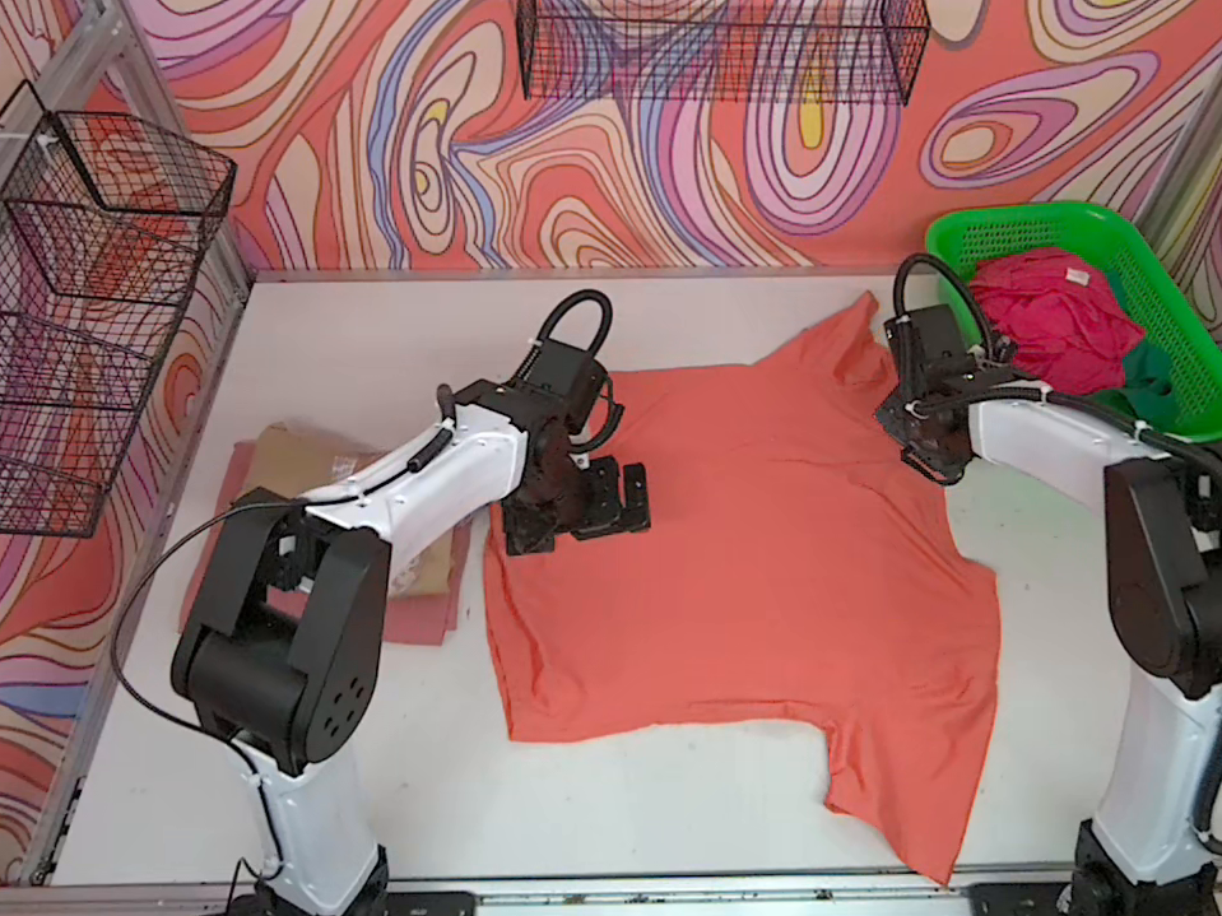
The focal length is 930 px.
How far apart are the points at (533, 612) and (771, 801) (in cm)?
28.0
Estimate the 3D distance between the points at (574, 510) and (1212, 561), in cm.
48.0
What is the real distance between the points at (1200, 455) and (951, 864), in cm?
43.1
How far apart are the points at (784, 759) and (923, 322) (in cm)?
41.4
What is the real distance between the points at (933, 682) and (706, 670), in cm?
21.4
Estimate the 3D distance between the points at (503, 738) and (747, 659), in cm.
23.9
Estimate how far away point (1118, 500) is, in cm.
55.3
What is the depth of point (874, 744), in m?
0.841
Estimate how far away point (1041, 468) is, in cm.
66.7
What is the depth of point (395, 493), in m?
0.555
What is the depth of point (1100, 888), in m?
0.663
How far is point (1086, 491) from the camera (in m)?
0.618
